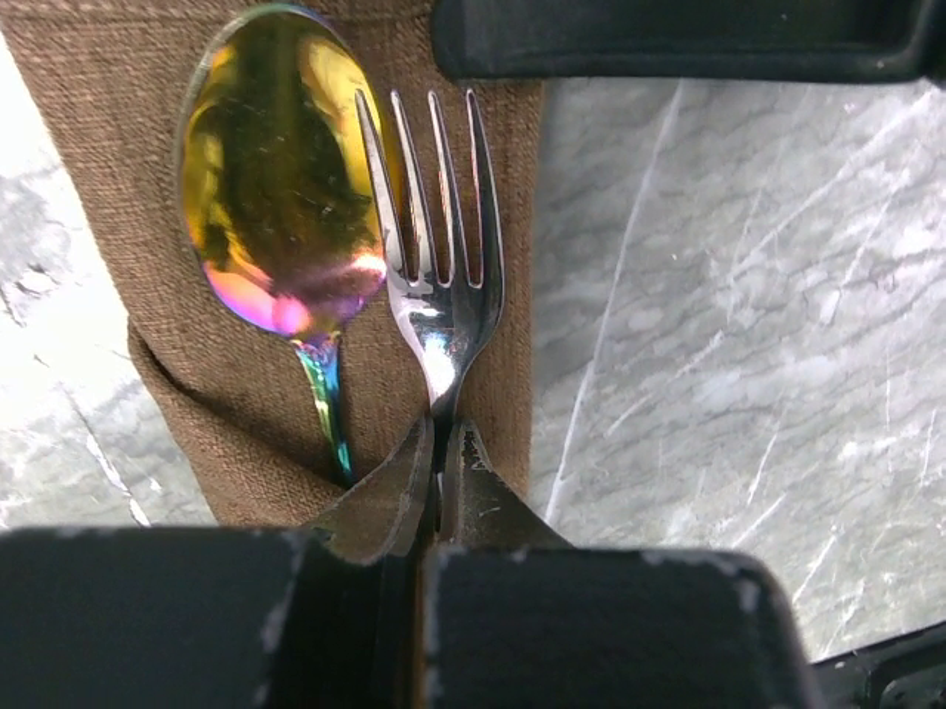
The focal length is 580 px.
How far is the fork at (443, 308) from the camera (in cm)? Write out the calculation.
Physical size ~ 2.6 cm
Edges: (395, 316), (503, 299)
Size in the image = sqrt((503 - 395)**2 + (316 - 299)**2) = 109 px
Depth = focal length * physical size / size in the image = 580 * 2.6 / 109 = 13.8 cm
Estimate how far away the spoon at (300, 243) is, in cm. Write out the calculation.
Physical size ~ 4.1 cm
Edges: (186, 228), (383, 254)
Size in the image = sqrt((383 - 186)**2 + (254 - 228)**2) = 199 px
Depth = focal length * physical size / size in the image = 580 * 4.1 / 199 = 11.9 cm
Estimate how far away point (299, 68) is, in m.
0.11
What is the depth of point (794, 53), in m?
0.08
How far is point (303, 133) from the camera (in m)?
0.11
